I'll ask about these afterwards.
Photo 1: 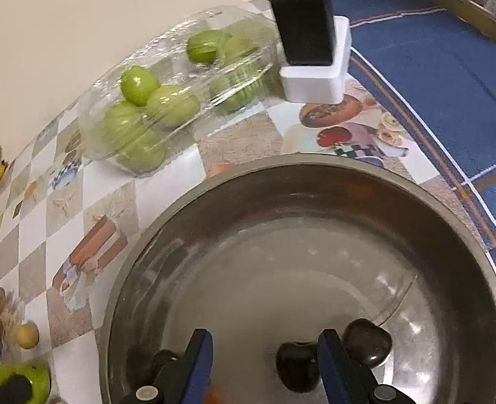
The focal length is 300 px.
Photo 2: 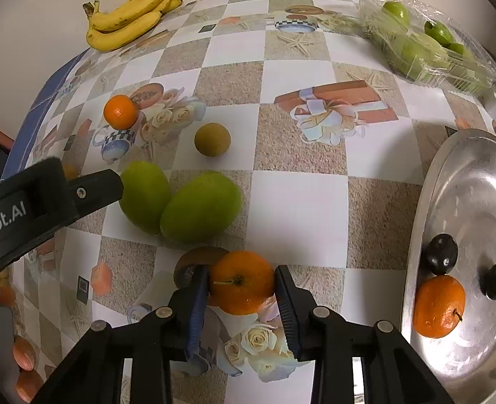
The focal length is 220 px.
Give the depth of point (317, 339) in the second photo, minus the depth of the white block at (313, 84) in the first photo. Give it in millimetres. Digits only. -155
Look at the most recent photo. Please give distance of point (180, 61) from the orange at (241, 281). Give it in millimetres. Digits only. 242
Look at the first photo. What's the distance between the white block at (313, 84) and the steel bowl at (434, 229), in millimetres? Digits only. 143
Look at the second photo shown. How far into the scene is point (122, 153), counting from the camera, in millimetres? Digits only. 186
